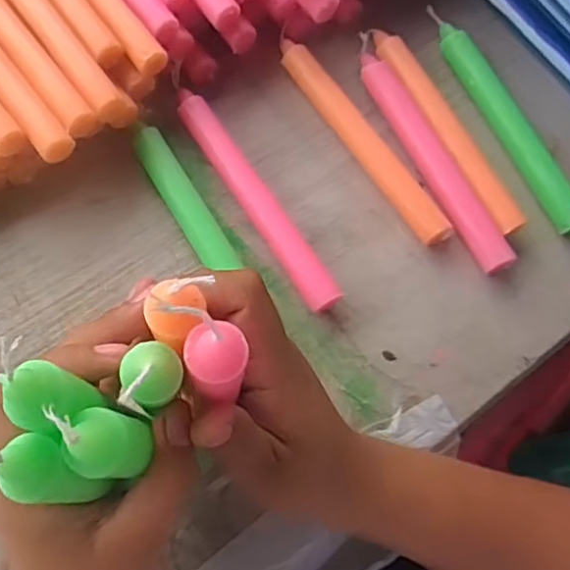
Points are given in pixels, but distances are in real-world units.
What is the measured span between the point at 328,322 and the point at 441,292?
7.2 centimetres

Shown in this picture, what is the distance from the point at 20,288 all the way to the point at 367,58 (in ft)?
0.884

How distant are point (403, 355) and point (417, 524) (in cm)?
10.2

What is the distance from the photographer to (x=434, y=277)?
385 mm

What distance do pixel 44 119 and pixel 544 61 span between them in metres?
0.336

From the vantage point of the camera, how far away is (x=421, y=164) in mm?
403

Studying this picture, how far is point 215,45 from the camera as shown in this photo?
0.409m

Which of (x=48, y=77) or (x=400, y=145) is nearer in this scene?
(x=48, y=77)

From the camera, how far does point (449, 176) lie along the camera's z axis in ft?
1.302

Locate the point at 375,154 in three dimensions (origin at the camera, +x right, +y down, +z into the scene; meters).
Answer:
(0.055, -0.082, 0.394)

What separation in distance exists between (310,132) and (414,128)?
0.216 ft

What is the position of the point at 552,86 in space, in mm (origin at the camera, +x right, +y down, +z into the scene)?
(179, -136, 443)

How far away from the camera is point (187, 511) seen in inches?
12.04

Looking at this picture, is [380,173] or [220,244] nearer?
[220,244]

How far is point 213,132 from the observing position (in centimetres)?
38.1

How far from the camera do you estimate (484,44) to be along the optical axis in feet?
1.516

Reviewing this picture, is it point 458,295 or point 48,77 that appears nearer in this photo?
point 48,77

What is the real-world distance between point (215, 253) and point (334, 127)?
124 millimetres

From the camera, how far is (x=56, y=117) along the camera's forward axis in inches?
13.03

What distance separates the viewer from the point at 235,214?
1.232 ft

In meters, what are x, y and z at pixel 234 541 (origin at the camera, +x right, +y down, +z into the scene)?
(-0.026, 0.128, 0.314)
